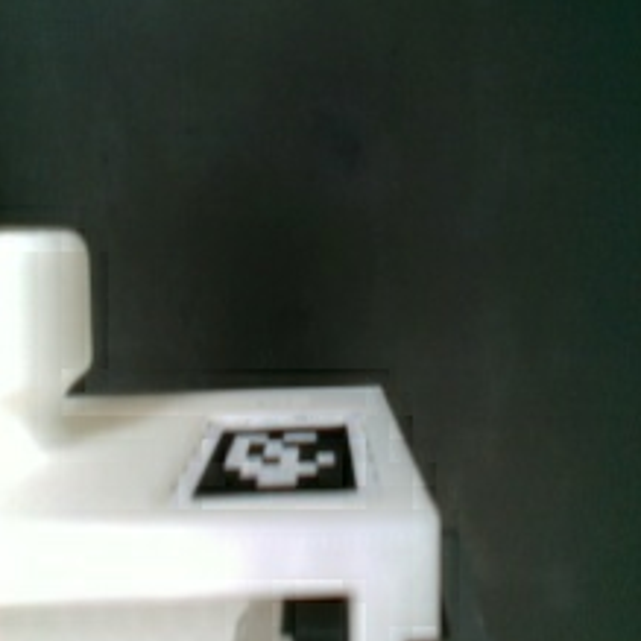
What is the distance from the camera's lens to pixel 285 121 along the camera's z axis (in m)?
0.124

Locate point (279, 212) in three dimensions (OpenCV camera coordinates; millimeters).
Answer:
(-11, -17, 129)

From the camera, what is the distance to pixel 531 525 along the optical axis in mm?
144

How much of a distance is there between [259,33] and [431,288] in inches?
2.39

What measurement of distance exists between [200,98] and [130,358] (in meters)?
0.050

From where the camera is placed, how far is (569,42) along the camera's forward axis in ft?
0.380

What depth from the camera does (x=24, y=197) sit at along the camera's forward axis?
13.2 cm

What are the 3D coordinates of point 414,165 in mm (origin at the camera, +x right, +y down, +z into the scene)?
(25, -23, 124)

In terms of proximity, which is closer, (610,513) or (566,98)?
(566,98)

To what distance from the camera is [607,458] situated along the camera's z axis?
13.8 centimetres

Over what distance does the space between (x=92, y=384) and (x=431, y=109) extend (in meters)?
0.110

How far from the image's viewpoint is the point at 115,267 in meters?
0.135

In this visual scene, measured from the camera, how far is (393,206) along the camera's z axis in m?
0.127

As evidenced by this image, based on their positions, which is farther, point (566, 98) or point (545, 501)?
point (545, 501)

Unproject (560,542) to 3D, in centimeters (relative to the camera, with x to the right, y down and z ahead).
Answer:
(7.5, 3.9, 14.4)

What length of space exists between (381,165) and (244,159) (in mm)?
37

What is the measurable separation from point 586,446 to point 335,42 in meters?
0.099

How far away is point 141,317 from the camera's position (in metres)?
0.137

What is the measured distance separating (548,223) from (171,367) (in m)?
0.110

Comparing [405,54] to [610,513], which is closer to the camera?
[405,54]

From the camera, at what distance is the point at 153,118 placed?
4.94 inches
